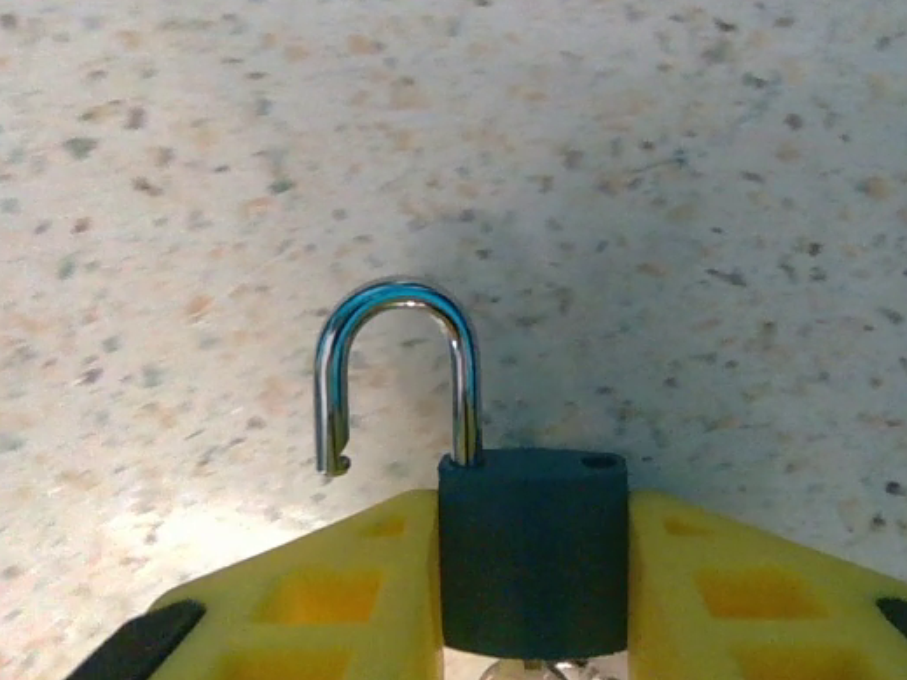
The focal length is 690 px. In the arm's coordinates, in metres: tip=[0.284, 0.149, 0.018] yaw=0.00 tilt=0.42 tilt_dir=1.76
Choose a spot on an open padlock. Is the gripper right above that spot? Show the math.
Open padlock: pixel (532, 549)
Spot straight below the gripper: (535, 528)
Offset right in the image ≈ 0.000 m
Offset up in the image ≈ 0.001 m
Image right, in the arm's axes = (cos(yaw), sin(yaw)) = (cos(0.00), sin(0.00)) = (1.000, 0.000)
Image up, in the arm's axes = (-sin(yaw), cos(yaw)) = (0.000, 1.000)
Move = offset right × image right + offset up × image up = 0.000 × (1.000, 0.000) + 0.001 × (0.000, 1.000) = (0.000, 0.001) m
Goal = tip + move = (0.284, 0.149) + (0.000, 0.001) = (0.284, 0.150) m
Length of the move = √(0.000² + 0.001²) = 0.001 m
Lined up (within 0.02 m)? 0.001 < 0.02, so yes
